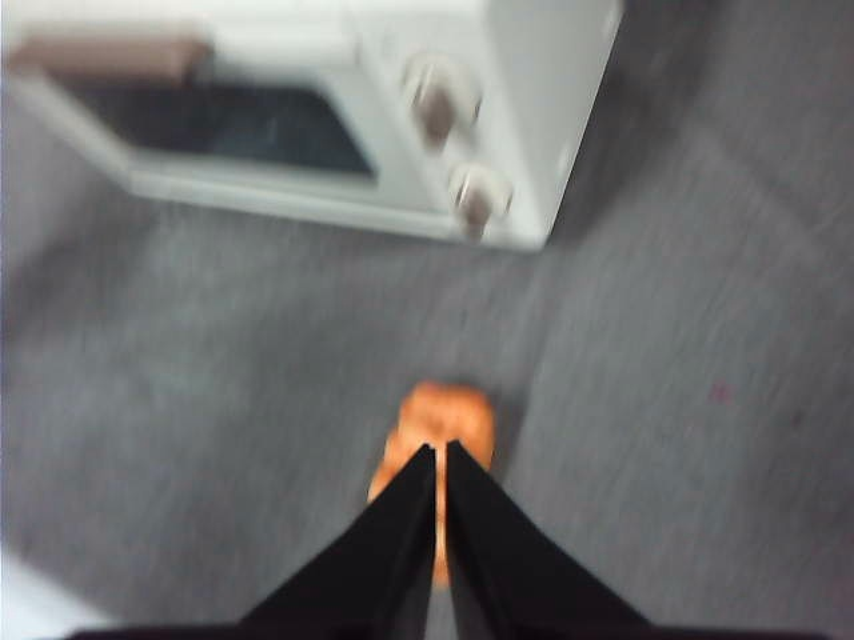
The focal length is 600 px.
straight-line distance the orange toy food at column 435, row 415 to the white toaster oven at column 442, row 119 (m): 0.157
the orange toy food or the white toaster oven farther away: orange toy food
